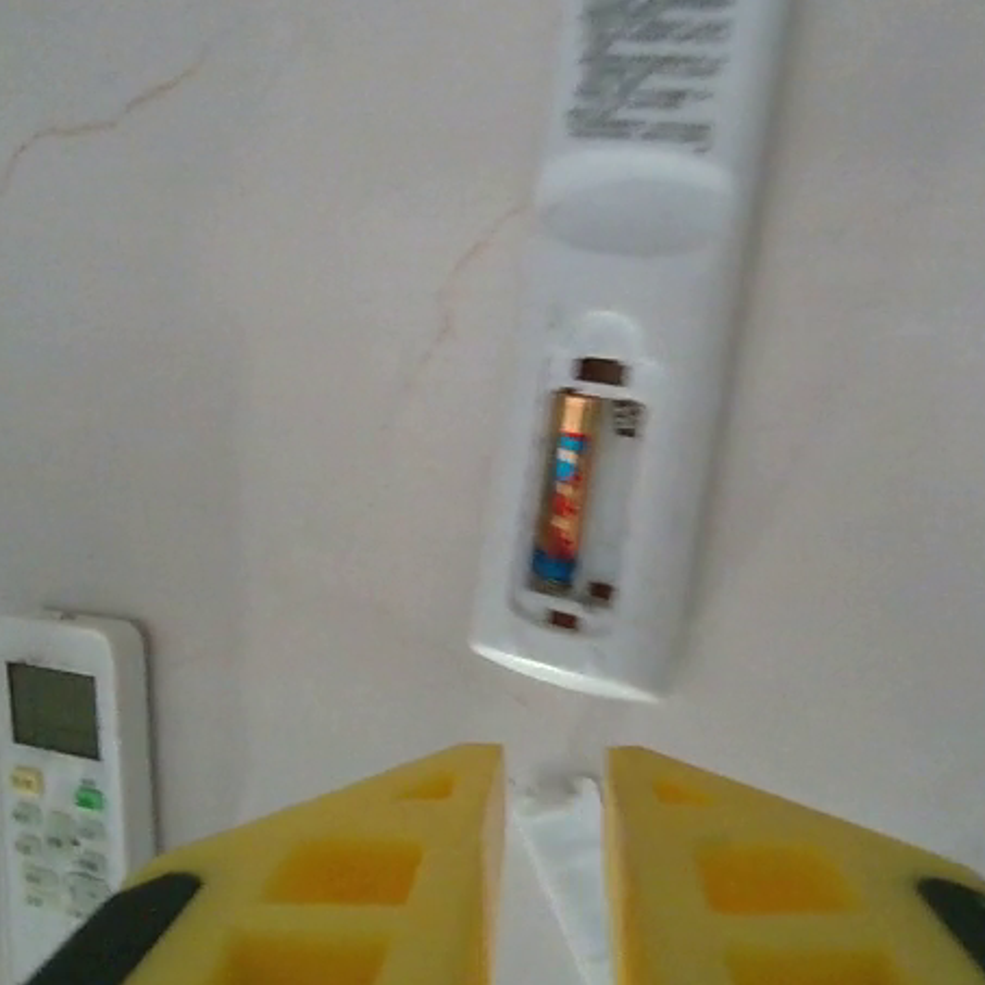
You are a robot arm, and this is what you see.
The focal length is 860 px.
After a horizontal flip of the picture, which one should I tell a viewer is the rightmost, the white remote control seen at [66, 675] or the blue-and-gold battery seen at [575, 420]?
the white remote control

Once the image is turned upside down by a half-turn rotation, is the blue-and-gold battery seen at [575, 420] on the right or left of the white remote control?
left

